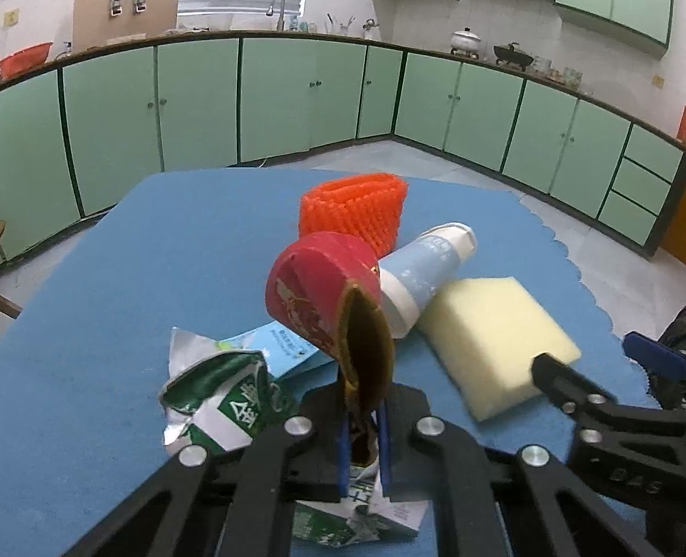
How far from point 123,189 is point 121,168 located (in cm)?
10.1

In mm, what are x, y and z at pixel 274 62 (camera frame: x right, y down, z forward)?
(-371, -1116, 1477)

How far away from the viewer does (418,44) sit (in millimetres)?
2464

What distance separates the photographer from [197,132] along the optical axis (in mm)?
1416

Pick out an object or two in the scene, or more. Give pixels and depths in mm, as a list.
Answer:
- squashed red paper cup [323,299]: 88 mm
- blue table [85,315]: 212 mm
- pale yellow sponge block [494,337]: 183 mm
- blue-and-white paper cup [422,271]: 199 mm
- light blue wrapper [278,348]: 198 mm
- crumpled green-and-white carton [223,403]: 136 mm

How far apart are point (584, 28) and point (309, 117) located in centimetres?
214.6

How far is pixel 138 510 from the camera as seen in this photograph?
4.6cm

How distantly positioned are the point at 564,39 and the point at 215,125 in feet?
8.086

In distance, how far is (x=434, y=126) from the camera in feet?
7.325

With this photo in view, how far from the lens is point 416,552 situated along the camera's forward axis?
11.6 cm

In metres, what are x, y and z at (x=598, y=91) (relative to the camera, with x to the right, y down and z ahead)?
(1.817, -1.369, 1.640)

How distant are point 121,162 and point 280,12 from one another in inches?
56.58

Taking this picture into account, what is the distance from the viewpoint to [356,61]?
1.850 meters

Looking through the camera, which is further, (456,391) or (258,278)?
(258,278)

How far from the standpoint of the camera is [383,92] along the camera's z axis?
219.4 cm

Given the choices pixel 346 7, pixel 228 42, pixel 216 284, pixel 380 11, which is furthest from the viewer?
pixel 380 11

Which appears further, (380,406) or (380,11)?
(380,11)

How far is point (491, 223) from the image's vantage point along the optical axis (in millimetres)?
372
